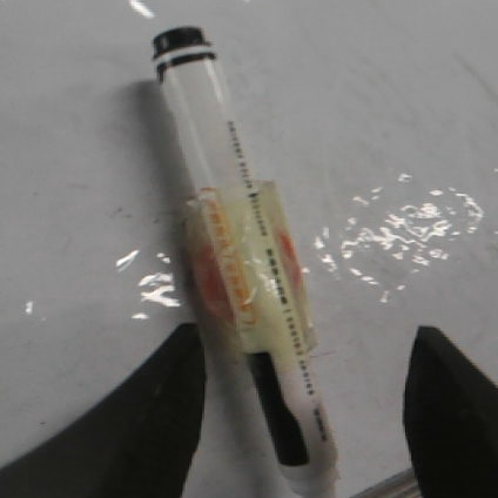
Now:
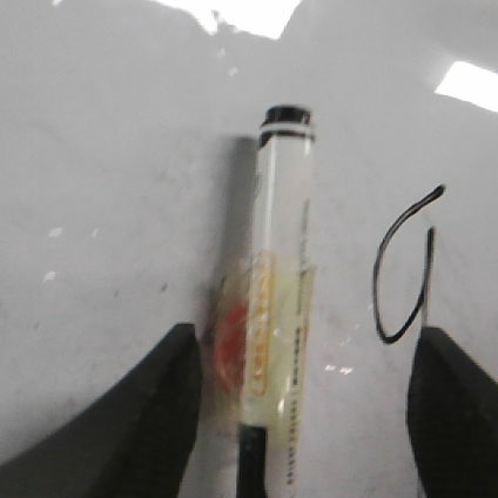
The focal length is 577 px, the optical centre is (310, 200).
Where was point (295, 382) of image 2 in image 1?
moved
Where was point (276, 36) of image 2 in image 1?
out of view
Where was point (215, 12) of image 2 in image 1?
out of view
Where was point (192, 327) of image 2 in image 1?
on the gripper
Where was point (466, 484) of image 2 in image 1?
on the gripper
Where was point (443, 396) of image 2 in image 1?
on the gripper
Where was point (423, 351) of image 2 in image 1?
on the gripper
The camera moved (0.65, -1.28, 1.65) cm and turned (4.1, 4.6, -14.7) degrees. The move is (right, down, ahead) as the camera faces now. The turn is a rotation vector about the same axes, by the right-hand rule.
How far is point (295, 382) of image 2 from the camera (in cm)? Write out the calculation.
In image 1: it moved, so can't triangulate
Depth by eye ≈ 15.0 cm
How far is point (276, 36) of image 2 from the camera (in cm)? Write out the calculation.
In image 1: out of view, so can't triangulate
Depth by eye ≈ 17.4 cm
